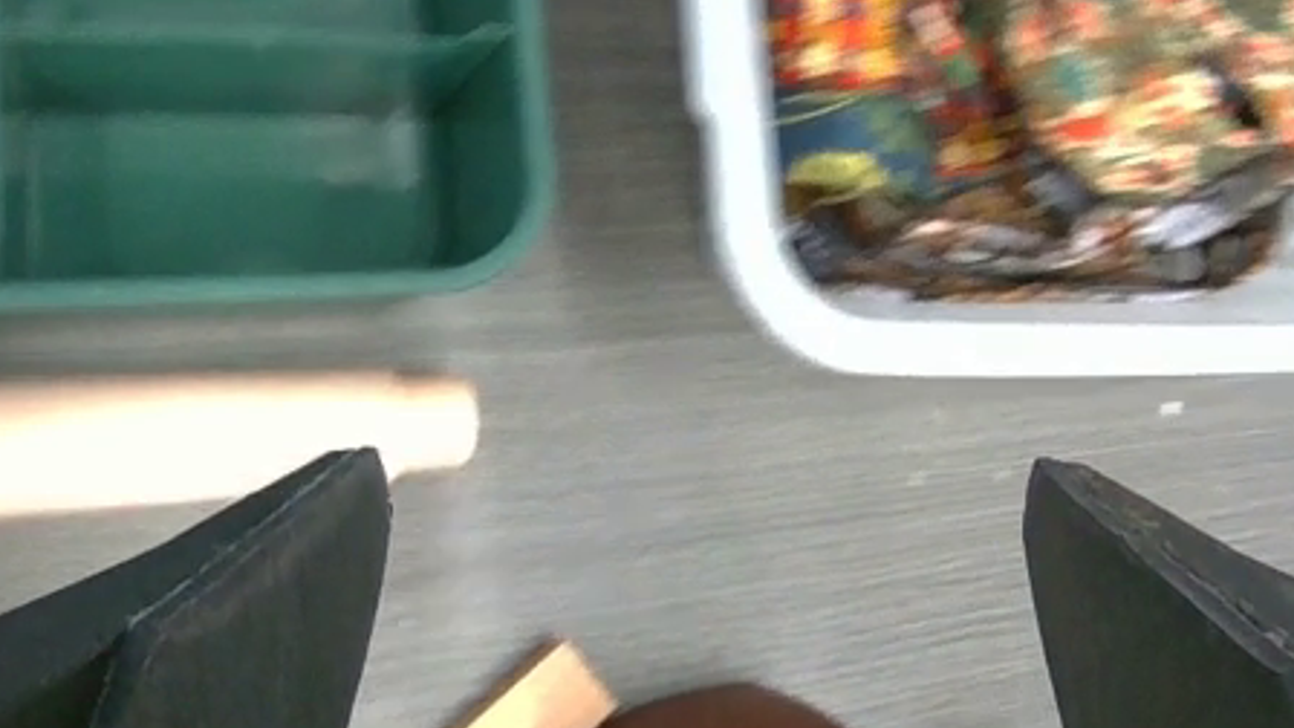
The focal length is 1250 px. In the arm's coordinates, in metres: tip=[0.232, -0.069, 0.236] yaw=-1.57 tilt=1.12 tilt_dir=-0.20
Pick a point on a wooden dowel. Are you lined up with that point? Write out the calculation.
Wooden dowel: pixel (76, 455)
Going straight down, the gripper lands at: (404, 527)
Gap right in the picture ≈ -0.082 m
Gap up in the picture ≈ 0.015 m
Picture right, in the arm's axes = (cos(yaw), sin(yaw)) = (cos(-1.57), sin(-1.57)) = (0.001, -1.000)
Picture up, in the arm's axes = (-sin(yaw), cos(yaw)) = (1.000, 0.001)
Move = gap right * picture right + gap up * picture up = -0.082 * (0.001, -1.000) + 0.015 * (1.000, 0.001) = (0.015, 0.082) m
Target = tip + move = (0.232, -0.069) + (0.015, 0.082) = (0.247, 0.013) m
Distance to move = sqrt(0.015^2 + 0.082^2) = 0.083 m
Lined up (within 0.02 m)? 0.083 >= 0.02, so no
